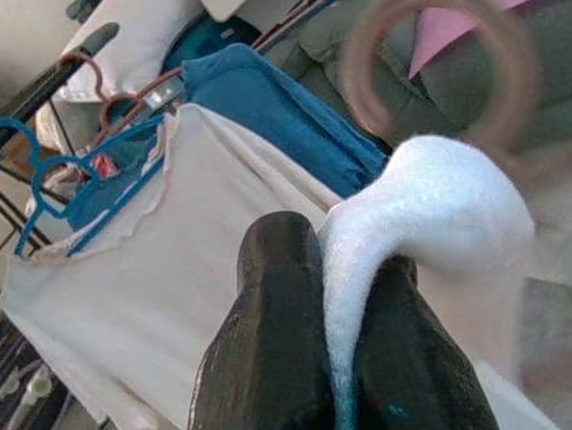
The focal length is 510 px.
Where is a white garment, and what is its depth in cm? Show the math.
Position in the image: (122, 315)
Opposite edges: (67, 387), (243, 128)
Span in pixels = sqrt((243 - 67)^2 + (387 - 128)^2) = 313 px
Physical span: about 43.9 cm
Distance from the camera = focal length * physical span / span in pixels = 510 * 43.9 / 313 = 71.5 cm
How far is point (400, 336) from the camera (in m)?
0.06
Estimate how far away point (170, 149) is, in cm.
64.7
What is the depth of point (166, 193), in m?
0.67
